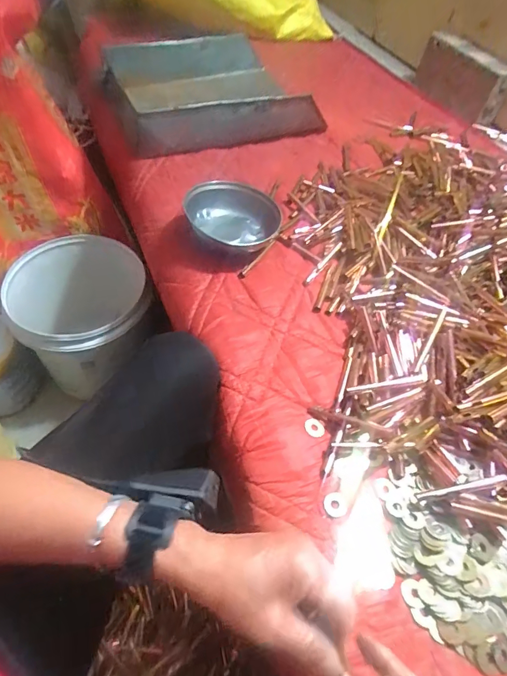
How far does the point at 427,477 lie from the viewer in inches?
17.10

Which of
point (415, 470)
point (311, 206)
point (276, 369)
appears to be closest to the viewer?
point (415, 470)

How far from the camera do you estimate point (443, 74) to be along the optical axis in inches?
40.61

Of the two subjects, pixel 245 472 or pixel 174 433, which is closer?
pixel 245 472

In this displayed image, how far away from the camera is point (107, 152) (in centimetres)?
111.0

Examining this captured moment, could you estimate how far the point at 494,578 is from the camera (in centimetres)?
36.9

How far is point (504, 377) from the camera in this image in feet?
1.52

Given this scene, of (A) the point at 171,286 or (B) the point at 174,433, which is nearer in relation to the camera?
(B) the point at 174,433

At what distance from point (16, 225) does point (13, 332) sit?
9.04 inches

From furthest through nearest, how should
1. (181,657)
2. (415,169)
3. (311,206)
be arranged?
(415,169) → (311,206) → (181,657)

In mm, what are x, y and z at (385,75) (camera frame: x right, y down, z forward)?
(353, -704, 1090)

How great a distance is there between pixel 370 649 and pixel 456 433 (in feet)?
0.80

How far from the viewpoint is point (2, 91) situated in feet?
2.21

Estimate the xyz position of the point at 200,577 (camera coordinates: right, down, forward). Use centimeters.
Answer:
(-3.6, 16.2, 27.9)

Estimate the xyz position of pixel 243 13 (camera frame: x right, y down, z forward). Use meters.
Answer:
(-0.028, -0.906, 1.115)

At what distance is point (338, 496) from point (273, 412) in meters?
0.10

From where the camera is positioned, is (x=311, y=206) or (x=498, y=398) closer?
(x=498, y=398)

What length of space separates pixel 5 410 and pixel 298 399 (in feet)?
2.20

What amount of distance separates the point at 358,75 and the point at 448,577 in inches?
45.79

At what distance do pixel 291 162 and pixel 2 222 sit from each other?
589 millimetres

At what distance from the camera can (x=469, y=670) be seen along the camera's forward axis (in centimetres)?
34.5

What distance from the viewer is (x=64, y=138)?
30.69 inches

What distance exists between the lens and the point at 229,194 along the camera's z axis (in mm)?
636
